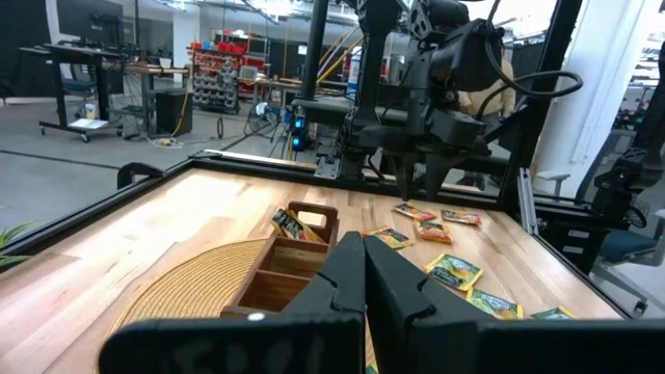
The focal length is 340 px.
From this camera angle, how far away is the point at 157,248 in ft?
1.688

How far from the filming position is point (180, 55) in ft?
13.062

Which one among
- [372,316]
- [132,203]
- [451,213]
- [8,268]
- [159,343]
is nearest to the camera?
[159,343]

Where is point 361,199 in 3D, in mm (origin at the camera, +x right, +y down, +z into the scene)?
(65, 25, 857)

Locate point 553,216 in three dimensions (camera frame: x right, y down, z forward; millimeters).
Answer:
(633, 77, 969)

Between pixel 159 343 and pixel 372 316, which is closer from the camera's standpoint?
pixel 159 343

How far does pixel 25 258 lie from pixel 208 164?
532mm

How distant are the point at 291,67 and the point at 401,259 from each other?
12.936 feet

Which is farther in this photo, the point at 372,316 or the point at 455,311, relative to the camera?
the point at 372,316

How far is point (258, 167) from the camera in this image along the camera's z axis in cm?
93.9

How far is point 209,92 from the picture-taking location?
3.724 m

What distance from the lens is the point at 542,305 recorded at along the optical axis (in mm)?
537

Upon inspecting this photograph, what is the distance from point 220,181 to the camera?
82.9 cm

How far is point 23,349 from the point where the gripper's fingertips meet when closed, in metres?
0.392

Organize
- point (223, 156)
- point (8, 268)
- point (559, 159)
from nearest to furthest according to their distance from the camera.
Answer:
point (8, 268) < point (223, 156) < point (559, 159)

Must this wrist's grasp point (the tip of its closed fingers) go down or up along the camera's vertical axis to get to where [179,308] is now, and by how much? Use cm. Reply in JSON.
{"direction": "down", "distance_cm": 12.0}

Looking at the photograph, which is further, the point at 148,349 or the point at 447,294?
the point at 447,294

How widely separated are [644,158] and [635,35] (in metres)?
3.317

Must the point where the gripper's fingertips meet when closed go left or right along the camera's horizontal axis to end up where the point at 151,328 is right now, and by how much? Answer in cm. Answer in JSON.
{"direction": "left", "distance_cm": 3.0}

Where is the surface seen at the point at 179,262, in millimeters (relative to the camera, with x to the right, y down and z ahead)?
(-227, 105, 487)

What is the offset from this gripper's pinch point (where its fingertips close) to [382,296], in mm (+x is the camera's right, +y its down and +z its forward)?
(1, 5, -32)

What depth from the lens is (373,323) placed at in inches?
3.46

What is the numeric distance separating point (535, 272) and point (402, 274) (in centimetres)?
68.2

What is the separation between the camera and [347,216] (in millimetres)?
756

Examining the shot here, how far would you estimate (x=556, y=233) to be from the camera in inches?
38.86

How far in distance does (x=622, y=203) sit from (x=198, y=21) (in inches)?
169.32

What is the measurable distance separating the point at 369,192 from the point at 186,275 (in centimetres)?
57.8
